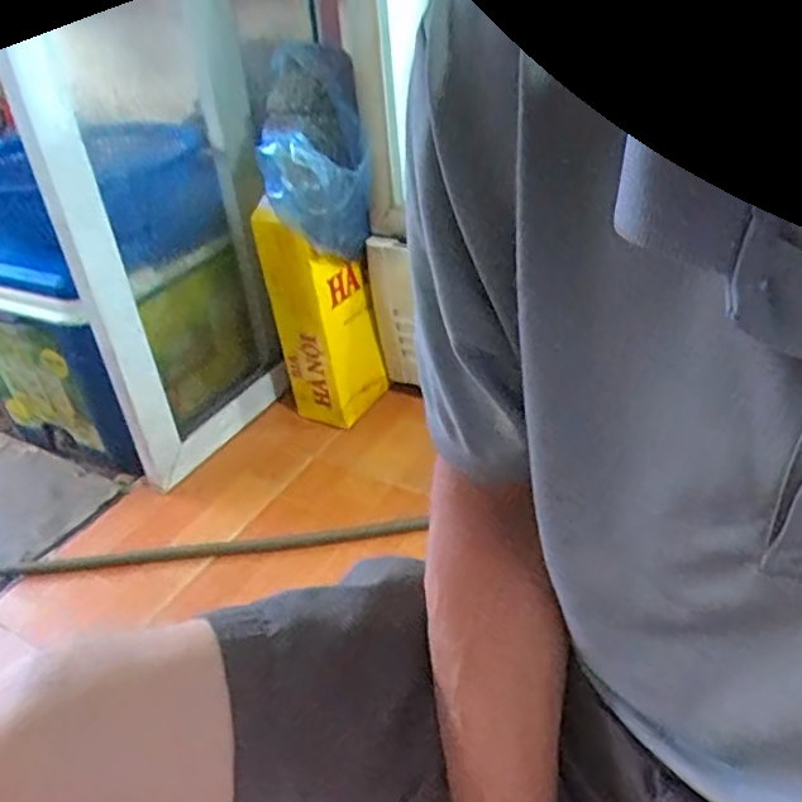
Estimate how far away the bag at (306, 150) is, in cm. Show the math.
Endpoints: (319, 44), (319, 251)
Actual size ≈ 31.5 cm
Size in the image = 251 − 44 = 207 px
Focal length ≈ 720 px
Distance from the camera = focal length × actual size ÷ size in the image = 720 × 31.5 ÷ 207 = 109.6 cm
